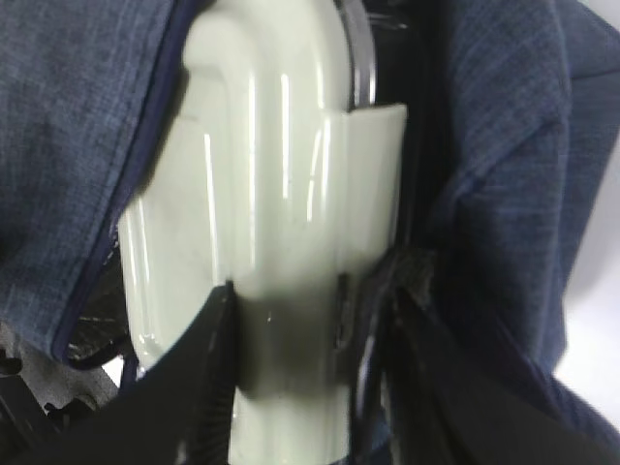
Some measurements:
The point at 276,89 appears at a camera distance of 4 inches.
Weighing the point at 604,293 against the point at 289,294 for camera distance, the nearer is the point at 289,294.
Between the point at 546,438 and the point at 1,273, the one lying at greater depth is the point at 1,273.
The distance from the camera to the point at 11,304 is 8 inches.
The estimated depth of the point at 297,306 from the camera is 4 inches.
